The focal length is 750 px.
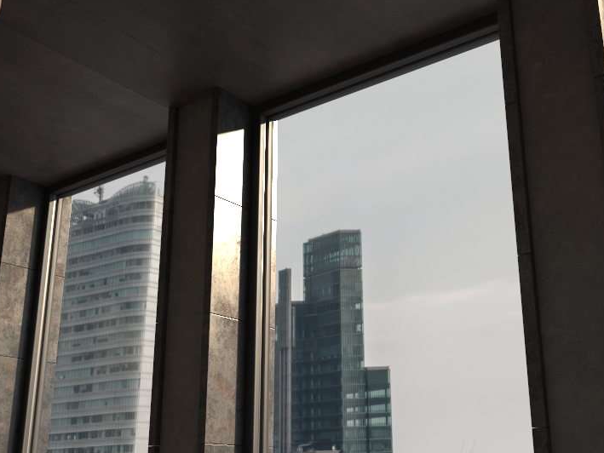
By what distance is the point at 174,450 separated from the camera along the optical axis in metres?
3.51

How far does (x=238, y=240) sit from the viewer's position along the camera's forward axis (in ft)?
12.5

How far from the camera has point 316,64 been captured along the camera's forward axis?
3.74 meters

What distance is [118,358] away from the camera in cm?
436

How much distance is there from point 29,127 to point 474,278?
276 centimetres

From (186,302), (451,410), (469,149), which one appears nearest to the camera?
(451,410)

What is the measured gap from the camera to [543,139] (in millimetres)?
2756

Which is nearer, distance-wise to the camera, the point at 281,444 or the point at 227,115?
the point at 281,444

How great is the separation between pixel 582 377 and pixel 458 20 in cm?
172

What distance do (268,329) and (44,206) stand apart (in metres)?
2.29

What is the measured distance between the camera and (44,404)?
4.69 m

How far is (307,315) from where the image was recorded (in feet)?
11.7

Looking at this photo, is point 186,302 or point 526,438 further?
point 186,302

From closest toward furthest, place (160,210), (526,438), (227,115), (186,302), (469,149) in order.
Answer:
(526,438)
(469,149)
(186,302)
(227,115)
(160,210)

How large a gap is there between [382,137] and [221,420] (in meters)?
1.53

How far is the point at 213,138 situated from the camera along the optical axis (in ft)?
12.7

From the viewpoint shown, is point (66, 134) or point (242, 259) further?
point (66, 134)

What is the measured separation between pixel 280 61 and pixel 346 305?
4.07 feet

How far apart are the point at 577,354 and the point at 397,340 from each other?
0.91 metres

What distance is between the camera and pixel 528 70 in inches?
113

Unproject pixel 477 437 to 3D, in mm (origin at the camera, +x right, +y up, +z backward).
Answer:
(683, -820, -2885)

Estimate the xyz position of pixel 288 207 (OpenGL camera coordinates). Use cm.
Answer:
(-7, 10, -383)

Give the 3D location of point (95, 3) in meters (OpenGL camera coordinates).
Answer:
(-0.89, 0.96, -3.30)
